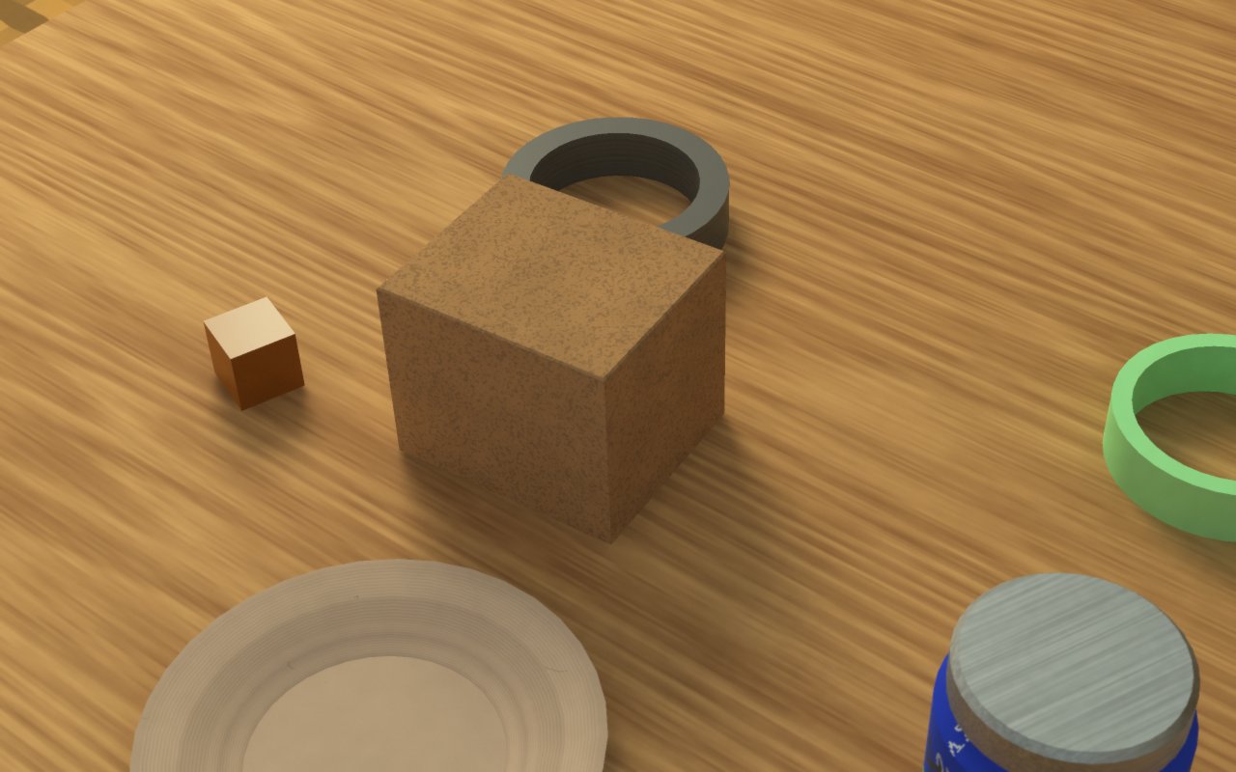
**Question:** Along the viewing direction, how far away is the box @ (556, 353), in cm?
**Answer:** 66.8 cm

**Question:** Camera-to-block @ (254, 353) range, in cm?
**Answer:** 76.1 cm

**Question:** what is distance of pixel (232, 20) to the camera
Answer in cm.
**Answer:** 100.2 cm

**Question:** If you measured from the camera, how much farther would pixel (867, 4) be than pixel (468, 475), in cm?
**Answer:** 25.9 cm

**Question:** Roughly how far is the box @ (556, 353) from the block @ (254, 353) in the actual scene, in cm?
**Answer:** 15.5 cm

